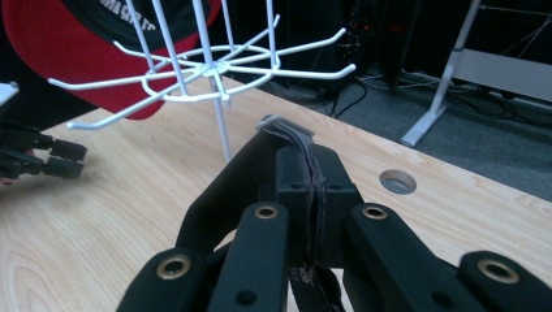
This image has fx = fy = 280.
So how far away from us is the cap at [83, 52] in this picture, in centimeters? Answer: Approx. 30.2 centimeters
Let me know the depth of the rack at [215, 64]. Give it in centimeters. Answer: Approx. 21.8 centimeters
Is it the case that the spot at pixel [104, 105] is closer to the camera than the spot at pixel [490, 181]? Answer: Yes
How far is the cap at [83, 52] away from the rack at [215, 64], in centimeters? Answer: Approx. 18.5 centimeters
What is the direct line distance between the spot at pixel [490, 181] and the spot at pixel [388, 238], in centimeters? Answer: Approx. 42.8 centimeters
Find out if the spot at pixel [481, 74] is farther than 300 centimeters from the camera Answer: No
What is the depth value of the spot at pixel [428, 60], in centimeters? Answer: Approx. 185.5 centimeters
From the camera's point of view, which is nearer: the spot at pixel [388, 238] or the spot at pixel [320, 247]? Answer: The spot at pixel [388, 238]
